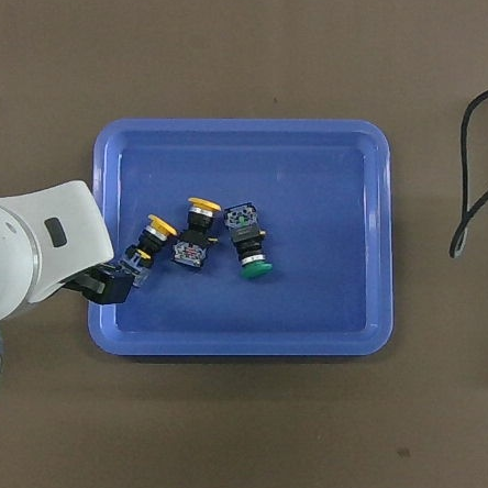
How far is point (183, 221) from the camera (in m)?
0.873
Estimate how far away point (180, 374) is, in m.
0.858
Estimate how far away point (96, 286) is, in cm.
65.1
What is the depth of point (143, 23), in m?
0.923
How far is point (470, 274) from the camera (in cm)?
88.3
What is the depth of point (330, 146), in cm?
89.1
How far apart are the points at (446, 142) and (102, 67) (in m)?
0.422
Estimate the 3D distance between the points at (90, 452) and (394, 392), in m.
0.349
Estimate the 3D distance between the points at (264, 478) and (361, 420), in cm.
12.7
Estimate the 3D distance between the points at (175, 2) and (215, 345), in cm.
42.2
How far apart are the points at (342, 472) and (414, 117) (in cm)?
42.2
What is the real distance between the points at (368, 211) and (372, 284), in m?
0.085
